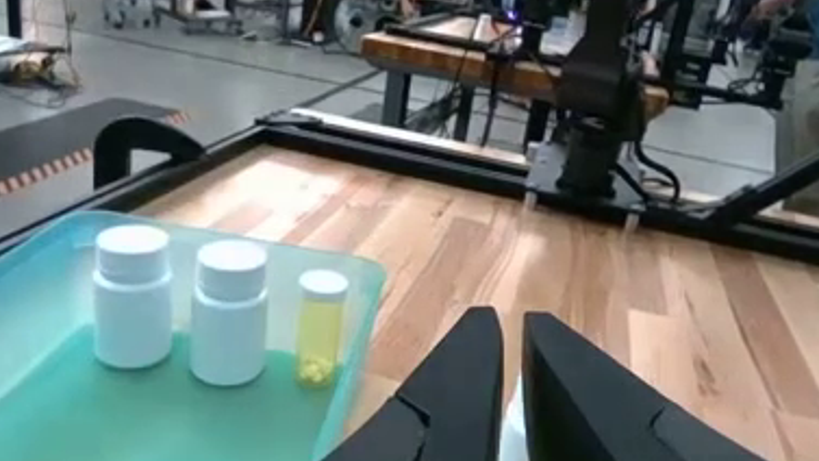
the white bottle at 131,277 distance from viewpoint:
36.5 cm
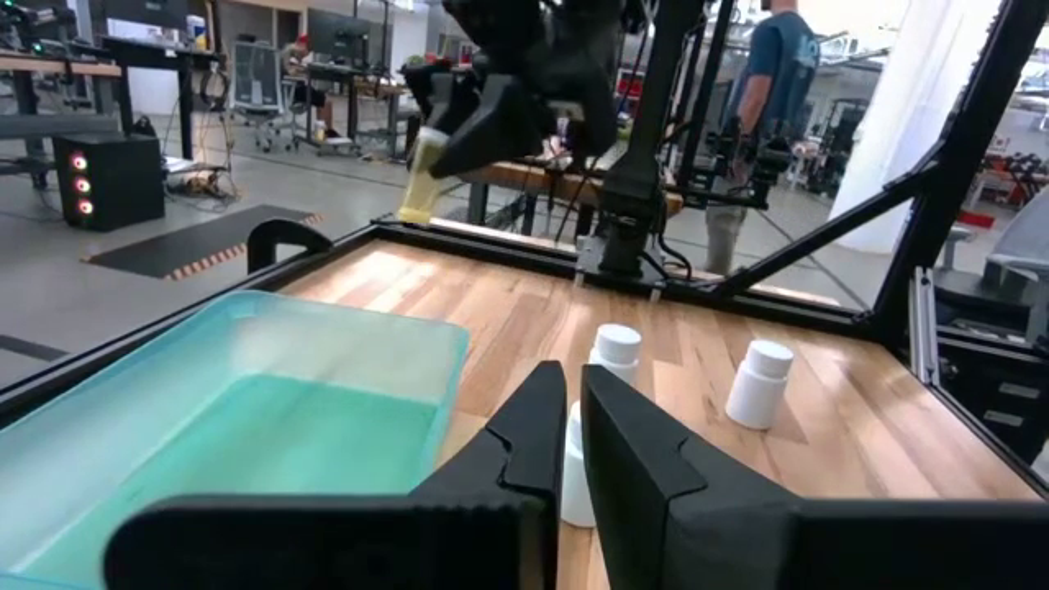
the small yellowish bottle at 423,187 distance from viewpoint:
35.6 cm
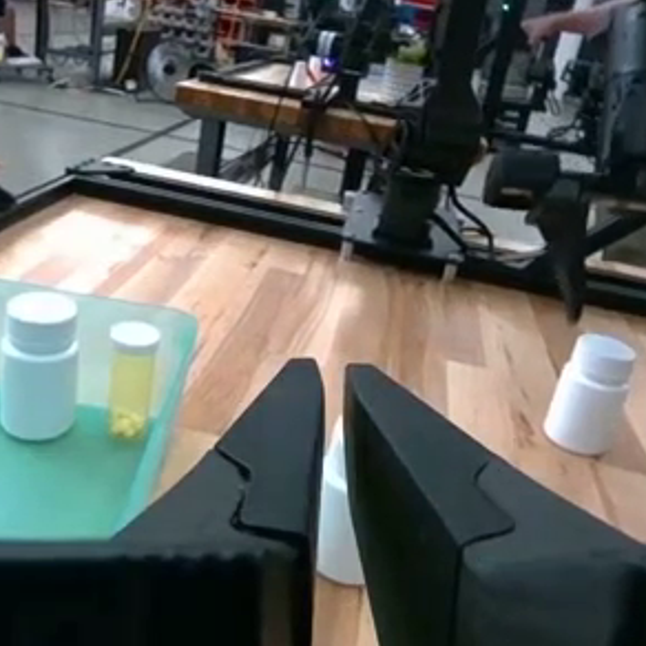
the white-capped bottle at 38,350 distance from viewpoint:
36.5 cm
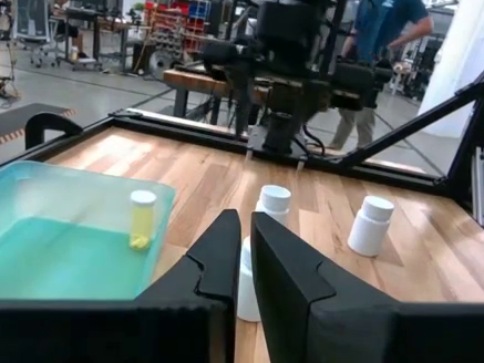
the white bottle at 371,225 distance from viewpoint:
45.4 cm
